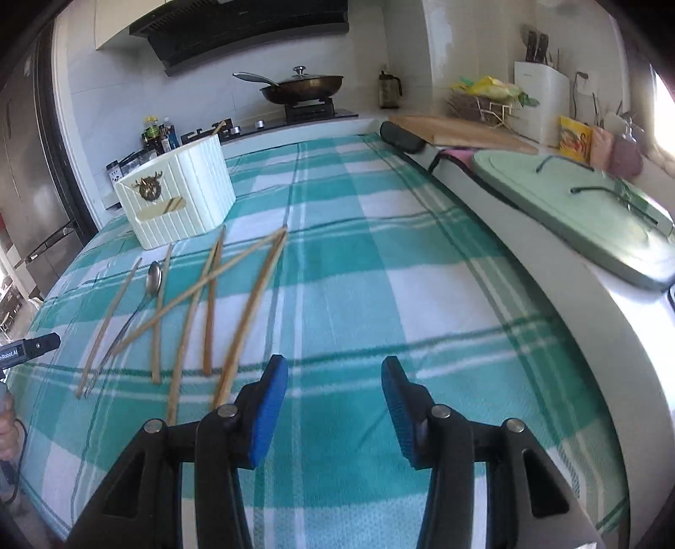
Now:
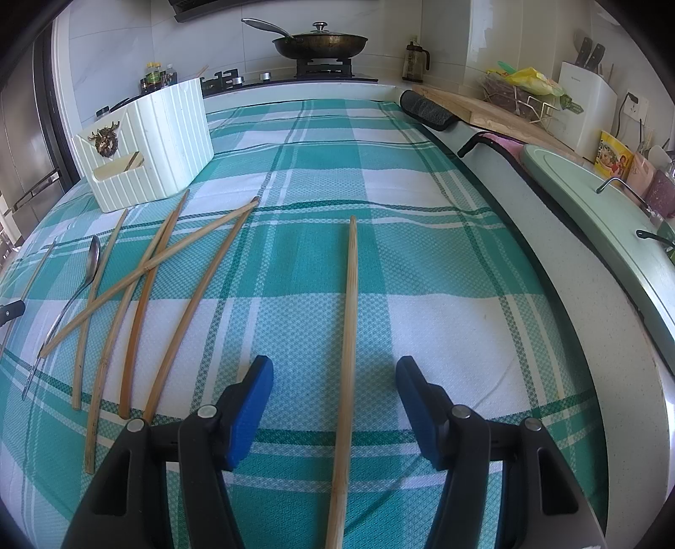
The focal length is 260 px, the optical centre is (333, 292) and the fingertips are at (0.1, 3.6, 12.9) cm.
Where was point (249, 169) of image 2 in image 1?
[270, 206]
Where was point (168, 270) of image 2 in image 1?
[227, 278]
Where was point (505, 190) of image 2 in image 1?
[463, 191]
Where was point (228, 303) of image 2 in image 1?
[281, 292]
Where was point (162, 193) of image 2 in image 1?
[202, 229]
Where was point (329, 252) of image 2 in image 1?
[344, 253]
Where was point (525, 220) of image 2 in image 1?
[480, 209]
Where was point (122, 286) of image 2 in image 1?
[190, 293]
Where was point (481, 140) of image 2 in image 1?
[443, 157]
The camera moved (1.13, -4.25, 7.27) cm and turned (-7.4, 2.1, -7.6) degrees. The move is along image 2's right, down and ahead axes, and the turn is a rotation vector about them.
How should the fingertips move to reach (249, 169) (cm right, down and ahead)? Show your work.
Same point in image 1: (270, 206)
Lens distortion: too large to triangulate
Depth by eye ≈ 26.2 cm
Right of the camera ≈ -9.5 cm
Down from the camera ≈ -14.0 cm
From the fingertips = (right, down, depth) − fingertips = (-9.5, -14.0, 26.2) − (0.1, 3.6, 12.9) = (-9.6, -17.6, 13.3) cm
Between the fingers? no
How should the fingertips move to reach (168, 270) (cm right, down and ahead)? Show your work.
Same point in image 1: (227, 278)
Lens distortion: too large to triangulate
Depth by eye ≈ 16.4 cm
Right of the camera ≈ -12.2 cm
Down from the camera ≈ -1.6 cm
From the fingertips = (right, down, depth) − fingertips = (-12.2, -1.6, 16.4) − (0.1, 3.6, 12.9) = (-12.3, -5.2, 3.5) cm
Between the fingers? no
